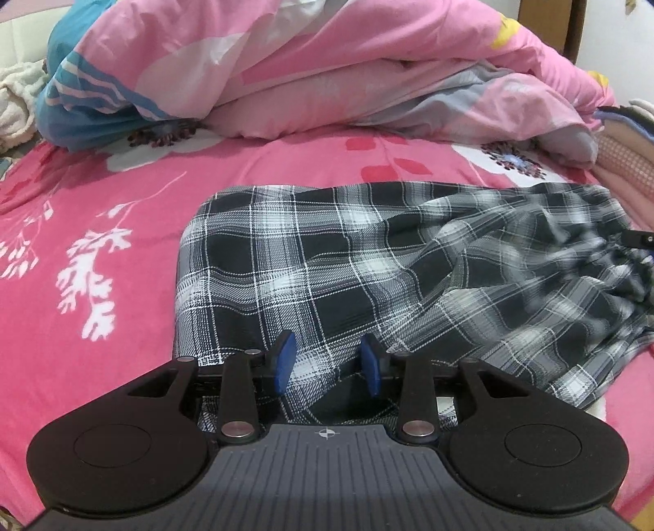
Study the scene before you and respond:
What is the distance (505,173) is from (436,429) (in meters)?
0.470

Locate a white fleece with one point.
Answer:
(16,102)

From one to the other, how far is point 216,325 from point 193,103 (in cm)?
32.8

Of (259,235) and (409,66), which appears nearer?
(259,235)

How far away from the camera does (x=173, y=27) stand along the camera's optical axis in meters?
0.232

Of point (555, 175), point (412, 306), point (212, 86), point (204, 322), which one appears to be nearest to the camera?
point (204, 322)

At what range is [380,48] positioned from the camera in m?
0.329

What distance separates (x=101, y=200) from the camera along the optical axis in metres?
0.275

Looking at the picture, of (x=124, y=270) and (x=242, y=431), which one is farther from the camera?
(x=124, y=270)

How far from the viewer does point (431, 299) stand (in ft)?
0.644

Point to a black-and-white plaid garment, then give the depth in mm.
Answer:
(368, 266), 210 mm

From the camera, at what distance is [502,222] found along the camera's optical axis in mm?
237

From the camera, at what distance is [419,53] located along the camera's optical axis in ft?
1.155

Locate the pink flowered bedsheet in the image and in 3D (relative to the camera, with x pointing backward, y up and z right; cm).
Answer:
(102, 184), at (-30.2, 11.1, -28.4)

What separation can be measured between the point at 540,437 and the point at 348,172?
0.343 m

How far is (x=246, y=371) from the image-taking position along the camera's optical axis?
86mm

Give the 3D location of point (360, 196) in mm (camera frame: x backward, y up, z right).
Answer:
(-255, 64, 28)

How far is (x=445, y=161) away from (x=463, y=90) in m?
0.144

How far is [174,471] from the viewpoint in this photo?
0.153ft

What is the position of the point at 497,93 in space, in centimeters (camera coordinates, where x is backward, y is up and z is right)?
(-39.9, 30.1, 28.9)
